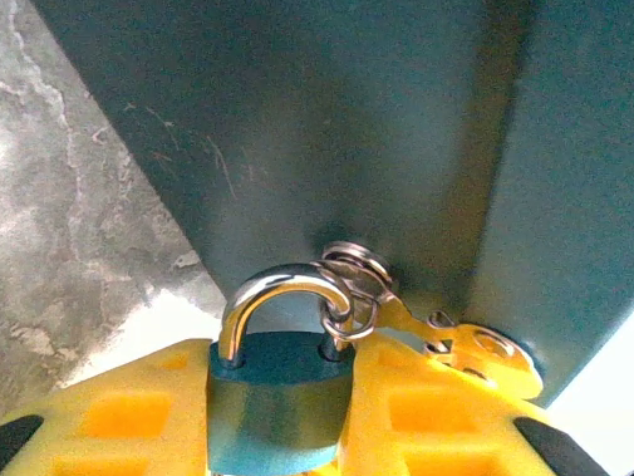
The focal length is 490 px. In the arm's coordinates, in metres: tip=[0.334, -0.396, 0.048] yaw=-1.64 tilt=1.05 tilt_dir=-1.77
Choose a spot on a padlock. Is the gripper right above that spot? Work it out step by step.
Padlock: pixel (276, 402)
Where the gripper would land: (150, 305)
Offset right in the picture ≈ -0.013 m (as if seen from straight overhead; perspective puts the point's pixel right of the landing spot)
Offset up in the picture ≈ 0.010 m (as if seen from straight overhead; perspective puts the point's pixel below the landing spot)
Picture right, in the arm's axes = (cos(yaw), sin(yaw)) = (cos(-1.64), sin(-1.64)) = (-0.069, -0.998)
Picture up, in the arm's axes = (-sin(yaw), cos(yaw)) = (0.998, -0.069)
Move = offset right · picture right + offset up · picture up = -0.013 · (-0.069, -0.998) + 0.010 · (0.998, -0.069) = (0.011, 0.012) m
New position = tip + move = (0.334, -0.396) + (0.011, 0.012) = (0.345, -0.384) m
Distance to move = √(0.011² + 0.012²) = 0.016 m
Lined up (within 0.02 m)? 0.016 < 0.02, so yes
